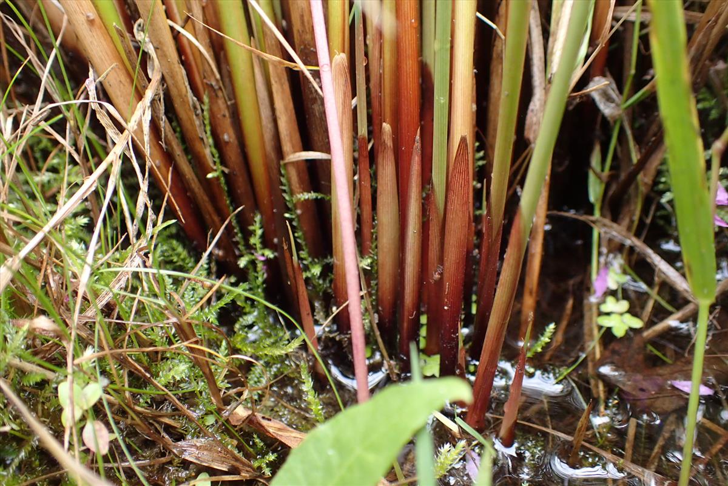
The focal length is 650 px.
In real life, the reddish brown stem at <455, 258> is about 1.9in long.
The reddish brown stem at <455, 258> lies at roughly 5.1in from the camera.
The estimated length of the dried leaf sheath at <349, 165> is 2.2in.
The breadth of the dried leaf sheath at <349, 165> is about 0.2in.
The real-world distance between the dried leaf sheath at <349, 165> and the reddish brown stem at <455, 258> is approximately 1.1in.
